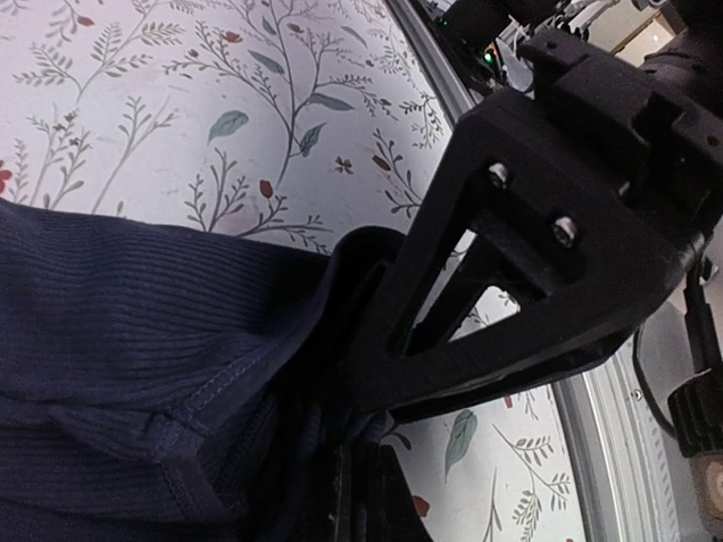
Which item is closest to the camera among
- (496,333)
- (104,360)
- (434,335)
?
(104,360)

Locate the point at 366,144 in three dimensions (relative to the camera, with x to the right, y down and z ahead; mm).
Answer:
(3, -64, 190)

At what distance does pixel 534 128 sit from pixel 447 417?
0.10m

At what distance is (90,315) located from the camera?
6.5 centimetres

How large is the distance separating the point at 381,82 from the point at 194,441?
23.6 cm

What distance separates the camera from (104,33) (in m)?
0.13

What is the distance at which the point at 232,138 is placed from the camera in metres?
0.14

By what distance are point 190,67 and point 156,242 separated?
0.366ft

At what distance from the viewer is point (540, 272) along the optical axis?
0.09 m

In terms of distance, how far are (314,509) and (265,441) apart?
0.095 feet

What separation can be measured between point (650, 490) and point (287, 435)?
0.916ft

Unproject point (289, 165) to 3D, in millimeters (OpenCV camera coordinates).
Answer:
(-30, -43, 154)

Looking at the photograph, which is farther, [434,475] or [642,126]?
[434,475]

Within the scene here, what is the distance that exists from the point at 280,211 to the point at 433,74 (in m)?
0.23

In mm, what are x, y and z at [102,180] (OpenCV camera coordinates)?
(-85, -30, 105)

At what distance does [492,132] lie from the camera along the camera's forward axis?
0.09m

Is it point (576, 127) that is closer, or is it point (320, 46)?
point (576, 127)

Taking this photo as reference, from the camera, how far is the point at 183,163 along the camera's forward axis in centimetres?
12.6

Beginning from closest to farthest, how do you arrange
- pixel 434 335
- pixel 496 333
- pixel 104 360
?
pixel 104 360
pixel 496 333
pixel 434 335

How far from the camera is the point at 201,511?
0.07m

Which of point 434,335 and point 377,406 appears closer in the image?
point 377,406

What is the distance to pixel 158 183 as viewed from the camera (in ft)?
0.38

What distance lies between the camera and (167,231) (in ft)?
0.29
